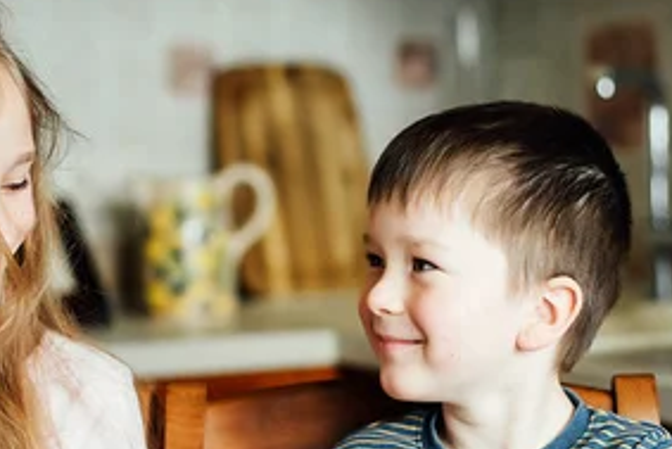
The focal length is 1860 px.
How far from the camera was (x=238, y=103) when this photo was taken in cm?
313

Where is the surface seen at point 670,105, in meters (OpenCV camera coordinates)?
(0.53, -0.19, 2.95)

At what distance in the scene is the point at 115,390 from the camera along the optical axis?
146 centimetres

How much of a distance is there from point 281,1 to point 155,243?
55cm

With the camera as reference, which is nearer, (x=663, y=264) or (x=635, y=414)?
(x=635, y=414)

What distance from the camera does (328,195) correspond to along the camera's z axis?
3.12 meters

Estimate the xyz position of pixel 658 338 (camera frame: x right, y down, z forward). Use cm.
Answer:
(41, 14, 237)

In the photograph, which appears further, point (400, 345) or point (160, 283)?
point (160, 283)

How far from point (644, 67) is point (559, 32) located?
27cm

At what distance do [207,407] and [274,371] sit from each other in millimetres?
1188

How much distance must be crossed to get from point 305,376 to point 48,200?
115 cm

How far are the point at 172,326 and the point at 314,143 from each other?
49 centimetres

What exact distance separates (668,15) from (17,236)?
179 centimetres

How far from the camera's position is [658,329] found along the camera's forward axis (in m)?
2.46

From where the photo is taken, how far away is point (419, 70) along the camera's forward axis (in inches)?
132

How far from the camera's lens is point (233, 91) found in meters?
3.13

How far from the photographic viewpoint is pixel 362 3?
330 centimetres

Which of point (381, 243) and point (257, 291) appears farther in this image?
point (257, 291)

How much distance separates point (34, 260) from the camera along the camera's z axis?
1447 millimetres

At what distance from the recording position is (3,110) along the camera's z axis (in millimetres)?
1364

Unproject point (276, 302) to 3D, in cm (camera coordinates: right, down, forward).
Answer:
(-10, 13, 305)
